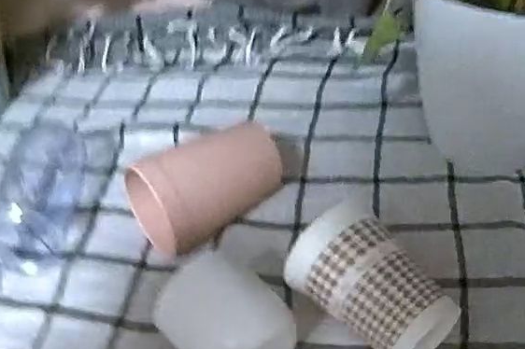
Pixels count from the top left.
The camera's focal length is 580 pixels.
> If the pink cup located at (207, 184) were in the middle of the frame, which direction, left or right, would the camera turn to put the patterned paper cup located at (371, 286) there instead?
Right
> If this photo were flipped upside down, would the frosted white cup located at (226, 324) appear above the pink cup located at (207, 184)?
Yes
> If you flipped this picture across its vertical axis, on which side of the pink cup located at (207, 184) would the patterned paper cup located at (371, 286) be: right or left?
Left
